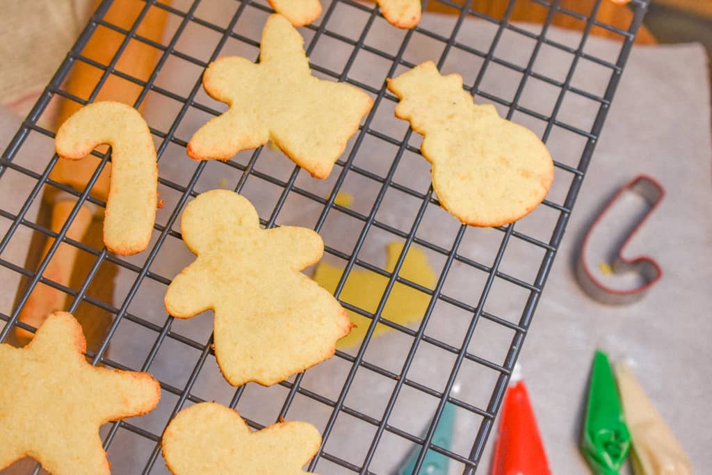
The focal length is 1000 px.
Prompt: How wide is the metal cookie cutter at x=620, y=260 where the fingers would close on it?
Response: 4.4 cm

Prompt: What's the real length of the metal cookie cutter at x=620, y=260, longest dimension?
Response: 7.0 cm

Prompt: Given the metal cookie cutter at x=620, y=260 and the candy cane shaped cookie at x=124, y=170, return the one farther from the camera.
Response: the metal cookie cutter

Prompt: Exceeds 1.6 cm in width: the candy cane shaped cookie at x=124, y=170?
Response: yes

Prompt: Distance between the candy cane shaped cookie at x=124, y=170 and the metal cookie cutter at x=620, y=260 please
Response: 26.2 cm

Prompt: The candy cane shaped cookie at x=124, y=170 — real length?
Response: 6.3 cm

